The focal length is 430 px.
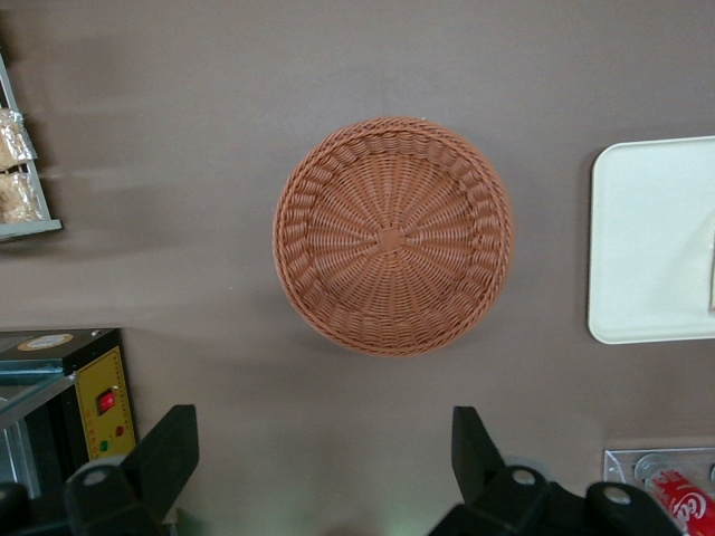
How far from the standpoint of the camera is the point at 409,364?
617 millimetres

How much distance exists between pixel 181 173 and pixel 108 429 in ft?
1.176

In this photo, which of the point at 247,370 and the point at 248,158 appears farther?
the point at 247,370

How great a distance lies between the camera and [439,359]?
613 millimetres

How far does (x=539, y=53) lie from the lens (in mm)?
528

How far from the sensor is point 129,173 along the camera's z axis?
578 millimetres

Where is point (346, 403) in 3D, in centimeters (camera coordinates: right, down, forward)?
(-2.0, 19.0, 63.3)

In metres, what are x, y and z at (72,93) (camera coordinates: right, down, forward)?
(-0.375, -0.235, 0.560)

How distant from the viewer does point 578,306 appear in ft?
1.937

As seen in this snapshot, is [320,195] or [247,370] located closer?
[320,195]

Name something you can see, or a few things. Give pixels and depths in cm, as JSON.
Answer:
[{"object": "basket", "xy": [393, 236], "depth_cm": 56.9}]

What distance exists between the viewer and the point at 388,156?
21.58 inches

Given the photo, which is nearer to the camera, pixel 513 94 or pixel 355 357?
pixel 513 94

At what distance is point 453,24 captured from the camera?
526 mm

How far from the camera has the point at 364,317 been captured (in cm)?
58.7

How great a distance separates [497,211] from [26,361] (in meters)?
0.580

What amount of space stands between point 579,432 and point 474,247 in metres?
0.323

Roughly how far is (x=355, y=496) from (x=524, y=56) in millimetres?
658
